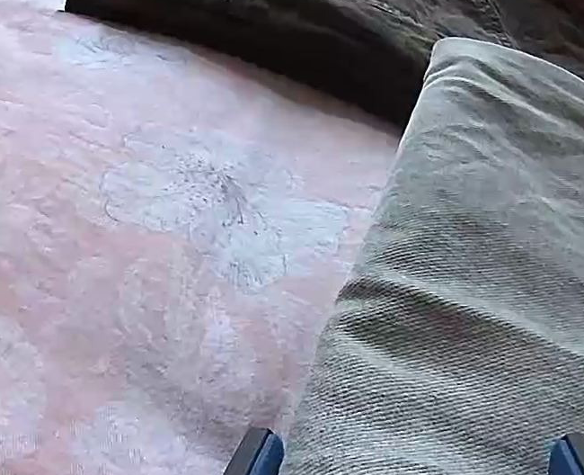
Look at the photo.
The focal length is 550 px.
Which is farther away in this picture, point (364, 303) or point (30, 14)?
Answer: point (30, 14)
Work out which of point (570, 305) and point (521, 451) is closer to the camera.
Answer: point (521, 451)
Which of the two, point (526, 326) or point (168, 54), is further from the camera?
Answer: point (168, 54)
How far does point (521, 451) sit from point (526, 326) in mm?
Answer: 37 millimetres
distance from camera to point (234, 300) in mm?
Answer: 146 millimetres
